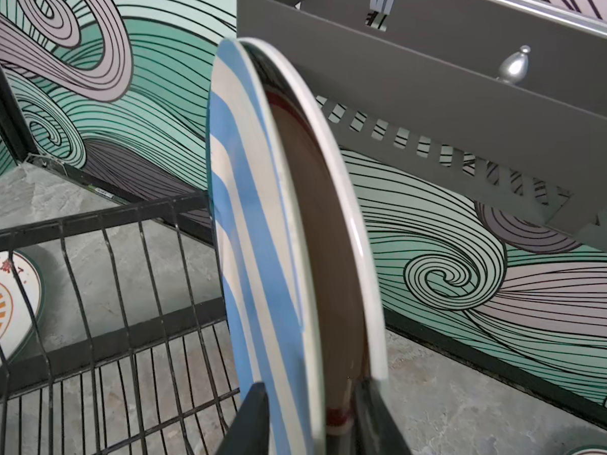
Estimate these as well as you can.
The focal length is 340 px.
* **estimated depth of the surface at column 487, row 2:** 21.8 cm
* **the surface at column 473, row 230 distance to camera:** 39.7 cm
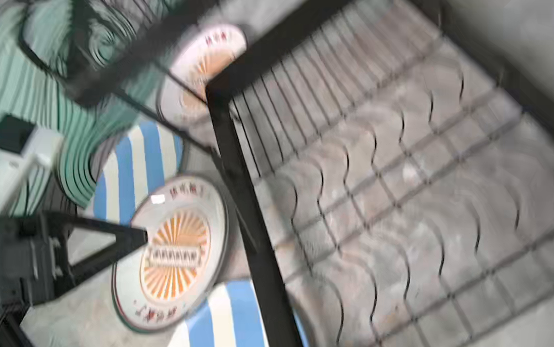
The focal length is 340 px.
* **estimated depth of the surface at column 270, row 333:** 29.7 cm
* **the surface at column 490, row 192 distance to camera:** 28.7 cm
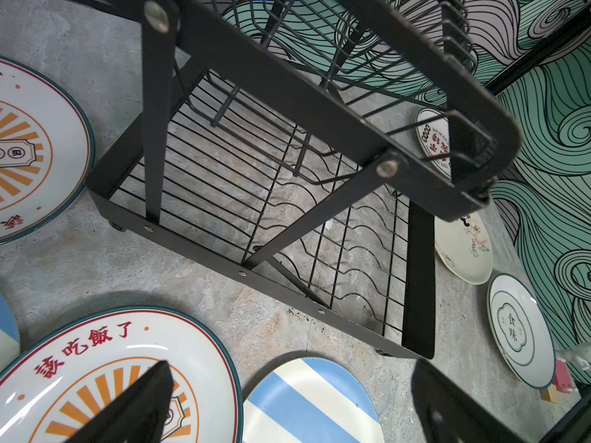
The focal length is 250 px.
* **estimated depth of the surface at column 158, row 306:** 23.7 cm
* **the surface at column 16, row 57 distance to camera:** 28.1 cm
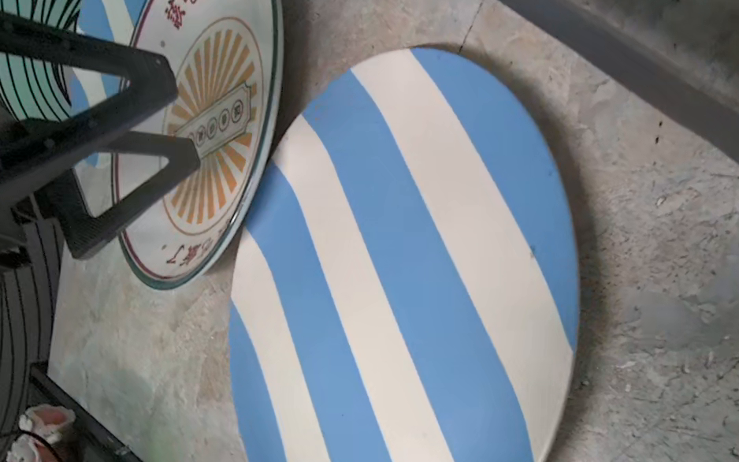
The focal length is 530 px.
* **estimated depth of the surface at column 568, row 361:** 14.7 cm
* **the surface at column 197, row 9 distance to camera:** 38.3 cm
